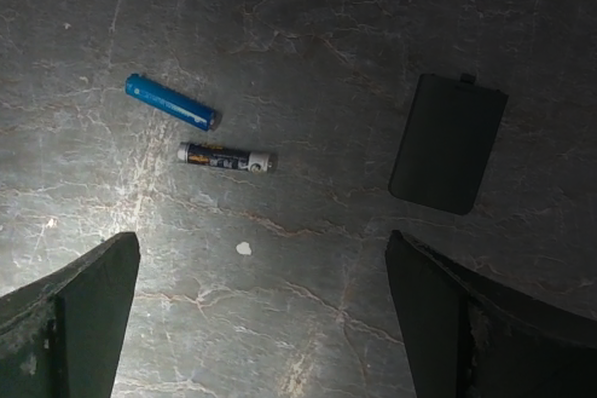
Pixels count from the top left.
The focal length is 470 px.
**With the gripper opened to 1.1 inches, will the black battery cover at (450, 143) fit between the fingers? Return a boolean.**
False

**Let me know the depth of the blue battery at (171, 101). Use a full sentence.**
Along the camera's viewing axis, the blue battery at (171, 101) is 8.4 inches out.

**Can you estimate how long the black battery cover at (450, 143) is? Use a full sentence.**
The object referred to as the black battery cover at (450, 143) is roughly 2.4 inches long.

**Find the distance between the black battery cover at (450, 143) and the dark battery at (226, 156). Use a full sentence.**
Between the black battery cover at (450, 143) and the dark battery at (226, 156), the distance is 3.9 inches.

